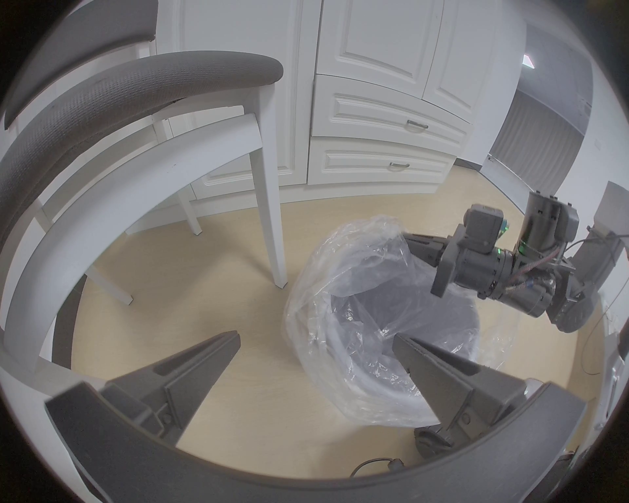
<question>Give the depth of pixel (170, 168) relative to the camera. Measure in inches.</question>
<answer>About 3.6 in.</answer>
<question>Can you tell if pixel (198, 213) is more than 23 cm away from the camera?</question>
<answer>Yes.</answer>
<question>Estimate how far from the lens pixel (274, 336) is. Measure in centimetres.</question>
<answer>About 36.0 cm.</answer>
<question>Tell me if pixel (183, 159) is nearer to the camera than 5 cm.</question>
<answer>No.</answer>
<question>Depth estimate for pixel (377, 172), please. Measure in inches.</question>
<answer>About 25.2 in.</answer>
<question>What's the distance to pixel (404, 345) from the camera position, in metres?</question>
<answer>About 0.078 m.</answer>
